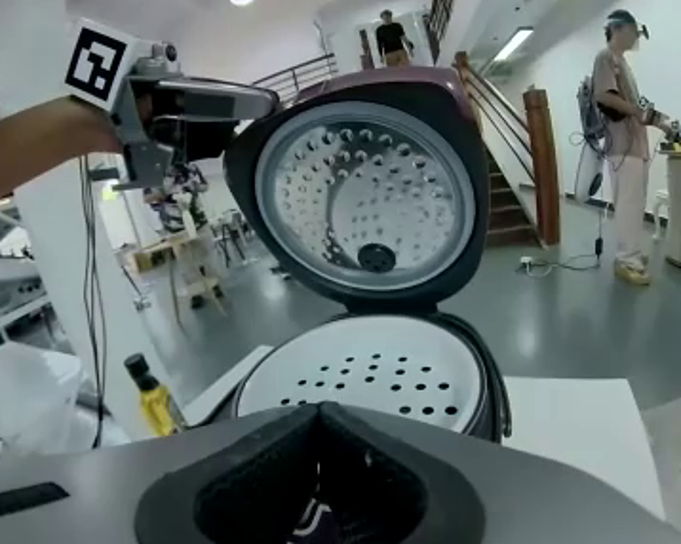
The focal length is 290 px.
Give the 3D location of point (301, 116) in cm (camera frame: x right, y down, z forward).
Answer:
(-3.4, -14.0, 23.8)

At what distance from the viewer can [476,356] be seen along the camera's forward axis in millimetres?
250

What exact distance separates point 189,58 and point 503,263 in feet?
26.60

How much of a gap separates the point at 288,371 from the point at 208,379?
61.66 inches

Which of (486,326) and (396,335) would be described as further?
(486,326)

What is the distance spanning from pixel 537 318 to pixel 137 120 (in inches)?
70.26

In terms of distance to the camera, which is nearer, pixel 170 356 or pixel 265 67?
pixel 170 356

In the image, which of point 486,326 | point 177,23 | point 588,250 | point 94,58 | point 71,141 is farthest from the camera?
point 177,23

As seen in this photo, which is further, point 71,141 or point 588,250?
point 588,250

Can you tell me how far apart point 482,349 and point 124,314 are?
4.169 feet

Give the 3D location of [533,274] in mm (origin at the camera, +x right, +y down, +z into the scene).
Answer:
(1351, 24, 1820)

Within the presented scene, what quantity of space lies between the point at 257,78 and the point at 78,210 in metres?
6.72

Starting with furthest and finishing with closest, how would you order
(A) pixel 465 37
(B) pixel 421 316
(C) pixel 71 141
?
(A) pixel 465 37 → (B) pixel 421 316 → (C) pixel 71 141

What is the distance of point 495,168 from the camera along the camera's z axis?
9.462 feet

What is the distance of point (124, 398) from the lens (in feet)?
3.25

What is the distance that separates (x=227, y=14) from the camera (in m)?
5.13

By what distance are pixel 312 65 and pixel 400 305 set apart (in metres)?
7.04

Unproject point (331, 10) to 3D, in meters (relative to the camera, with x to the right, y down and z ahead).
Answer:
(-0.109, -6.117, 5.290)

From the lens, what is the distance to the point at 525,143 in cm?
224.9

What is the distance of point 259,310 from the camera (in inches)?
92.48

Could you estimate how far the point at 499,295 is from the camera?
5.598 ft

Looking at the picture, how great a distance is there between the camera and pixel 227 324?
2239 mm

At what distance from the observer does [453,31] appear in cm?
305.9
